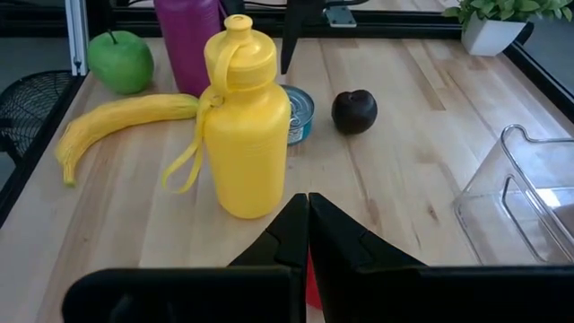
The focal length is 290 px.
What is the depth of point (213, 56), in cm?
17.8
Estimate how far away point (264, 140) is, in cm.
21.7
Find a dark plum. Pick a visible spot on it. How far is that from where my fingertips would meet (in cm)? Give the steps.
Where the fingertips would meet: pixel (313, 209), depth ≈ 10.9 cm
Dark plum: pixel (353, 111), depth ≈ 35.7 cm
Forward = object depth − fingertip depth = 35.7 − 10.9 = 24.8 cm
Right of the fingertips ≈ 7.3 cm
Down from the fingertips ≈ -7.7 cm
Total distance = √(forward² + right² + down²) = √(24.8² + 7.3² + (-7.7)²) = 27.0 cm
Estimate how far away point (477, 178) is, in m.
0.290
